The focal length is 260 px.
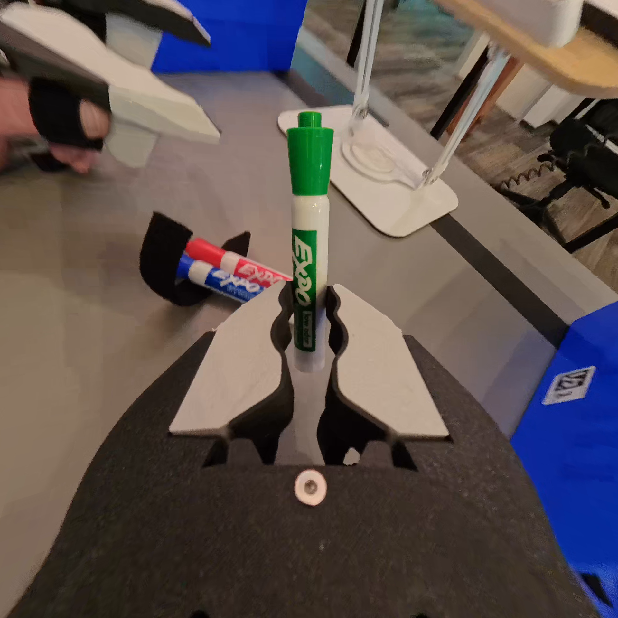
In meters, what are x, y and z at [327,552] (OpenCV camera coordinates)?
(0.003, 0.039, 0.042)

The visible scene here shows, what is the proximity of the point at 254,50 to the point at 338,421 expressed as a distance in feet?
1.560

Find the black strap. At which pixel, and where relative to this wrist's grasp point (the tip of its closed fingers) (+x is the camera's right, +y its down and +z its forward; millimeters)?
[160, 254], offset (-77, -17, -9)

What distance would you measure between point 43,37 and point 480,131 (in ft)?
10.760

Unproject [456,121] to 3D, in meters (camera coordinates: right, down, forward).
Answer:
(1.214, -1.544, 2.138)

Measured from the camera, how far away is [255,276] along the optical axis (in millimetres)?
194

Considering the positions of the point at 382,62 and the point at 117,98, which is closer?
the point at 117,98

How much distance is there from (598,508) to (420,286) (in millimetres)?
183

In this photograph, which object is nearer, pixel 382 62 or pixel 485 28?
pixel 485 28

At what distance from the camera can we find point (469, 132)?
2.162 m

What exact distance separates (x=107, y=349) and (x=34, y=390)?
0.123ft

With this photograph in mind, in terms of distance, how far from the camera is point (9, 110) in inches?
5.18

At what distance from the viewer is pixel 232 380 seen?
0.244ft

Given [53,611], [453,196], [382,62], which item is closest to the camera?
[53,611]

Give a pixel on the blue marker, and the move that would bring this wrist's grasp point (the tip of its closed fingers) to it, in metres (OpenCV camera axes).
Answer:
(217, 279), offset (-0.065, -0.010, 0.040)

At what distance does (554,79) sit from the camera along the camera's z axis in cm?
16.6

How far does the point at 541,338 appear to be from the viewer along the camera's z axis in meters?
0.271

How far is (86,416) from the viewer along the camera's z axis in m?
0.144

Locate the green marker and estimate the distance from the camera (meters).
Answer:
[309, 234], 0.112 meters

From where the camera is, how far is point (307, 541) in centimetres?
4.3

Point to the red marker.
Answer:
(234, 260)
